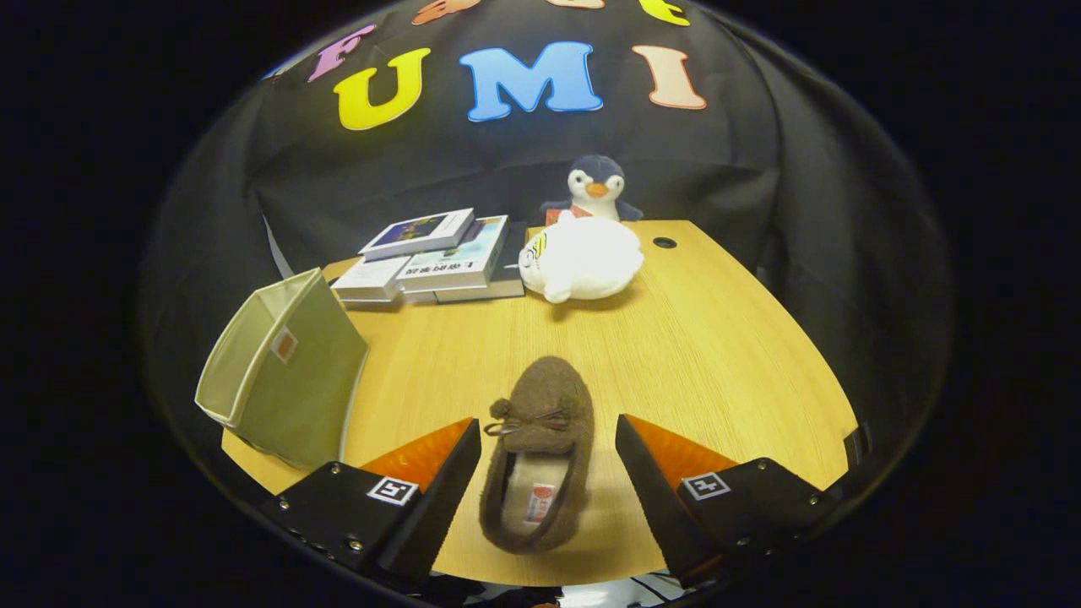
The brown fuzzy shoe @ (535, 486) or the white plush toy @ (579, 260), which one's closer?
the brown fuzzy shoe
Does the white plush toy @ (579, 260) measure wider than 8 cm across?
yep
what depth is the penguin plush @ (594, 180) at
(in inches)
16.2 in
